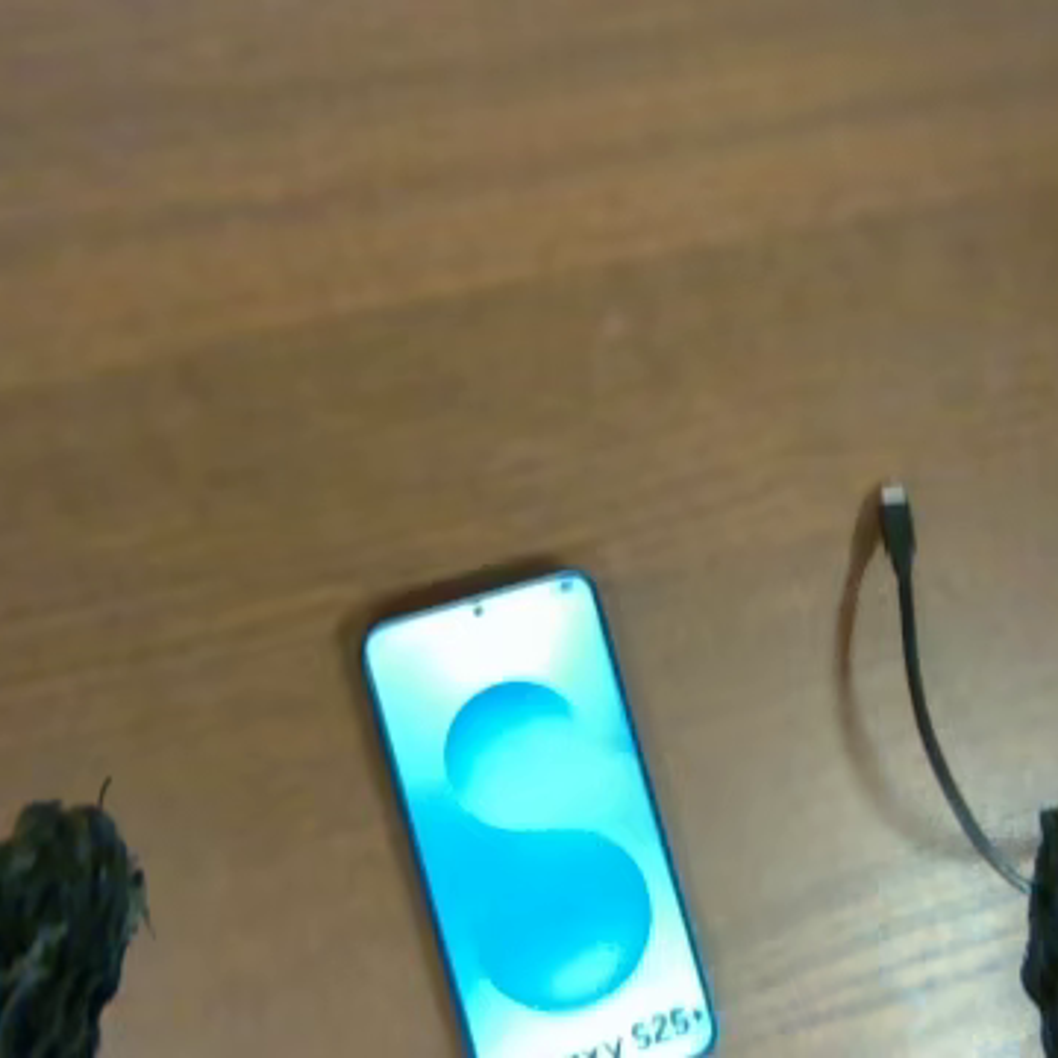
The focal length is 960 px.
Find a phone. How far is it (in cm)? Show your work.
Position in the image: (509, 733)
Edges: (421, 871), (653, 805)
Apparent span = sqrt((653 - 421)**2 + (871 - 805)**2) = 241 px
Actual span ~ 7.4 cm
Depth = focal length * actual span / apparent span = 960 * 7.4 / 241 = 29.5 cm
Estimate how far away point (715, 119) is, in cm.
34.2
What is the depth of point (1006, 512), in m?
0.350
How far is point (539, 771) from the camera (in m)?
0.297
